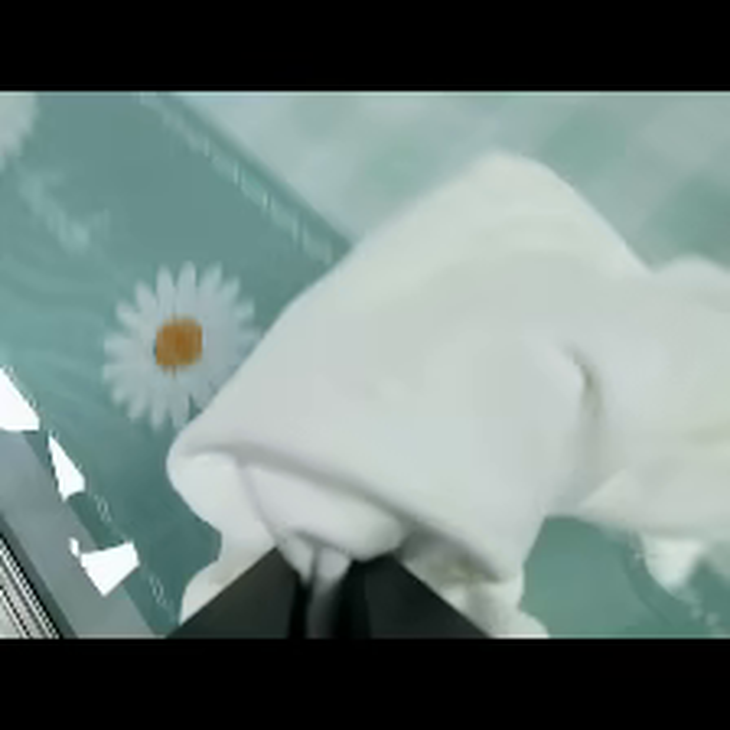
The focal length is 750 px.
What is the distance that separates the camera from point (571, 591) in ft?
1.296

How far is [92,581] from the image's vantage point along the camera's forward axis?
50.4cm

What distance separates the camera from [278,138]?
1.750ft

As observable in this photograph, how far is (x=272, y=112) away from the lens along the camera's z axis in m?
0.547

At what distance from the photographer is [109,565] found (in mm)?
502

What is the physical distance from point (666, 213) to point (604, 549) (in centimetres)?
18.8

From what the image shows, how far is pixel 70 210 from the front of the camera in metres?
0.543

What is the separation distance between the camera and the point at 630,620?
38.2 centimetres

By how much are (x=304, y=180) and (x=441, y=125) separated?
99mm

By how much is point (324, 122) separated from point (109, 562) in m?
0.342

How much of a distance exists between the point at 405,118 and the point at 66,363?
0.290 meters

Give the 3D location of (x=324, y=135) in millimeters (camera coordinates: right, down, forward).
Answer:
(5, -192, 531)

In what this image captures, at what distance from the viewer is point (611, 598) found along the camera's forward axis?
388mm

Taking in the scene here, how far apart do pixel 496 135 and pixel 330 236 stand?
121 millimetres

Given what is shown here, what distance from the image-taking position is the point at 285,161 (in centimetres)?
52.7

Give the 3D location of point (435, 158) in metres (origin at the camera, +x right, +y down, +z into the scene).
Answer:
(0.077, -0.162, 0.487)

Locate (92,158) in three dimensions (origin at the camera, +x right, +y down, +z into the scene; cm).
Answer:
(-16.4, -18.1, 54.7)

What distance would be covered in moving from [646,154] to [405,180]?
0.471 feet
